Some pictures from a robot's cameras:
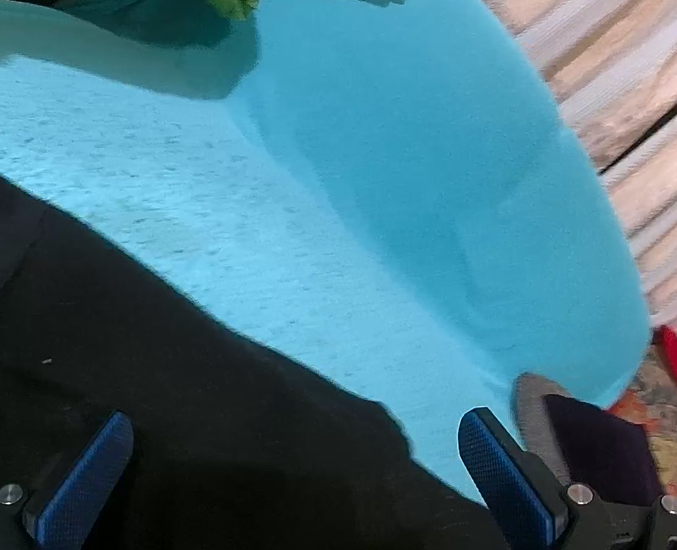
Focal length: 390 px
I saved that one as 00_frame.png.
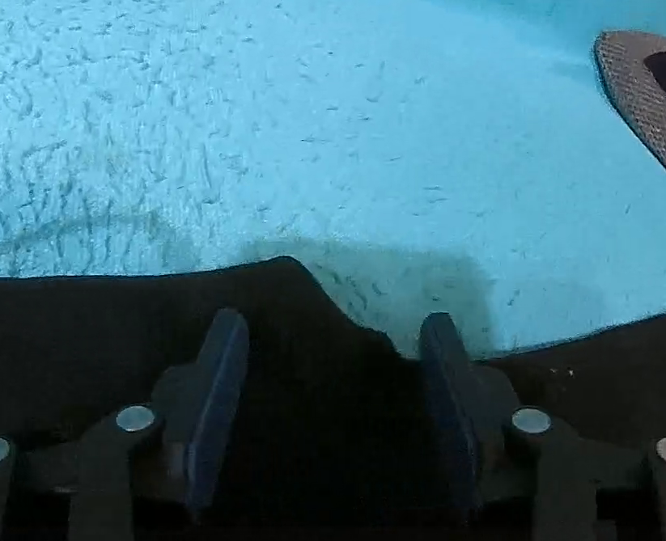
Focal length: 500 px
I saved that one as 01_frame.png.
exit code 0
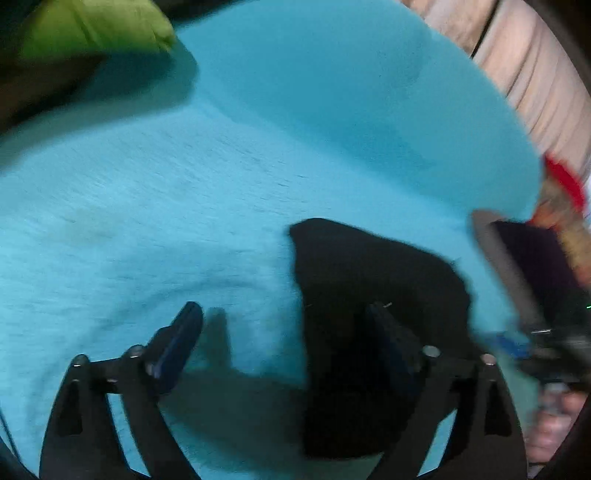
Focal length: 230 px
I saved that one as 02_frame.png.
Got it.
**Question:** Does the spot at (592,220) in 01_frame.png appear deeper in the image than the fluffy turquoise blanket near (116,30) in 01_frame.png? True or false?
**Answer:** True.

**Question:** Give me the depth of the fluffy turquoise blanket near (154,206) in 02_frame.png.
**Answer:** 17.8 centimeters from the camera.

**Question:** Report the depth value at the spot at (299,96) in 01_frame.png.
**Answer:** 22.8 centimeters, roughly.

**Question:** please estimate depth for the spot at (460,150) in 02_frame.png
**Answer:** Estimated at 43.1 centimeters.

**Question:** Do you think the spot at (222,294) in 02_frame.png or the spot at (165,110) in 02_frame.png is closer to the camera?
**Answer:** The spot at (222,294) in 02_frame.png, I think.

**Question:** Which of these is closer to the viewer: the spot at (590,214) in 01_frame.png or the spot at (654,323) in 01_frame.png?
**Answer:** That's the spot at (654,323) in 01_frame.png.

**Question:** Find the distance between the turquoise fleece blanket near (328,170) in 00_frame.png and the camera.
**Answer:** It's 57.7 centimeters away.

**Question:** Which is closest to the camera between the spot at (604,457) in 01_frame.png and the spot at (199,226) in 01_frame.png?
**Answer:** I'd say the spot at (604,457) in 01_frame.png.

